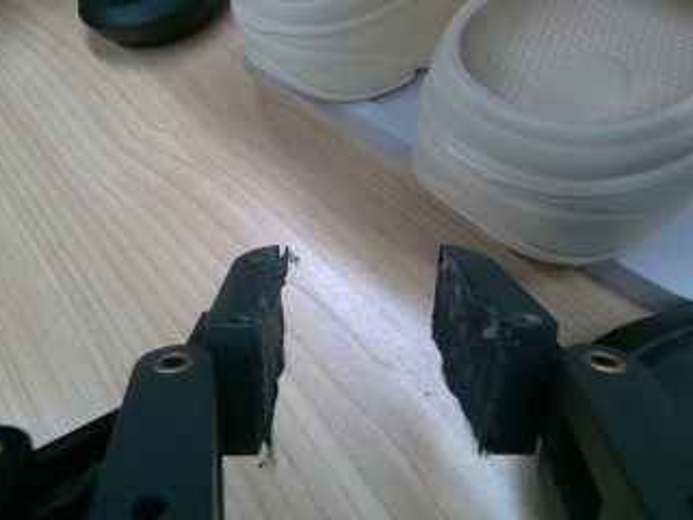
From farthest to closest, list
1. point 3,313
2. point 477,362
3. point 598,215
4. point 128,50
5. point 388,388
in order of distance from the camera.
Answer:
point 128,50, point 3,313, point 388,388, point 598,215, point 477,362

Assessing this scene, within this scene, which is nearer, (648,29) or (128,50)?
(648,29)

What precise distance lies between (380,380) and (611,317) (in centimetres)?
7.8

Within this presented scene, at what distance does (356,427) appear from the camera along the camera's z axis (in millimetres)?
147

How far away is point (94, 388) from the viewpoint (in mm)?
161

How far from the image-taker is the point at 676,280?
0.150 m

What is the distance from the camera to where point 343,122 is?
20.9 centimetres

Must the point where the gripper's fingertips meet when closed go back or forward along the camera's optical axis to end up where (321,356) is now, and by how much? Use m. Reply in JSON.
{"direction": "forward", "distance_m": 0.047}

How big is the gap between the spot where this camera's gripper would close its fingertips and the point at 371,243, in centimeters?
6.8

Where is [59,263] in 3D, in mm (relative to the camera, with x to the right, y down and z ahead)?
(-120, 1, 190)

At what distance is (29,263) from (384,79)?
16.8 centimetres

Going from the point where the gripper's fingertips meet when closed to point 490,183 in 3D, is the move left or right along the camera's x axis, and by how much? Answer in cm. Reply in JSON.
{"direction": "right", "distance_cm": 3.6}

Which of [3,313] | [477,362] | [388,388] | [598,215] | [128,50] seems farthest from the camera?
[128,50]

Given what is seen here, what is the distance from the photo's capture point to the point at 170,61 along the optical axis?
0.817ft

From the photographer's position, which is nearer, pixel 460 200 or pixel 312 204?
pixel 460 200

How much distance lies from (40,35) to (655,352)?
1.135 feet

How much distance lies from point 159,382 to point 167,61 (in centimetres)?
23.4

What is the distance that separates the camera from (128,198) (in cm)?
20.4

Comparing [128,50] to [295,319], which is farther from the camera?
[128,50]

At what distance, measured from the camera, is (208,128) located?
0.220m

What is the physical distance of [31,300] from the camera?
0.598 ft

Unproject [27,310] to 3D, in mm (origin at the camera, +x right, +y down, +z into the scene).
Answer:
(-127, 20, 180)

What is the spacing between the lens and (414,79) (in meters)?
0.208

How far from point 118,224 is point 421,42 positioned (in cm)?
14.7

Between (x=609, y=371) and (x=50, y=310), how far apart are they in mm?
189

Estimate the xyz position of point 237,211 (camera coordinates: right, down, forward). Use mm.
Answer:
(-46, -20, 194)

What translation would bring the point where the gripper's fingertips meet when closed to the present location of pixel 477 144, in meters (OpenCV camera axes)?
(0.032, -0.037, 0.014)
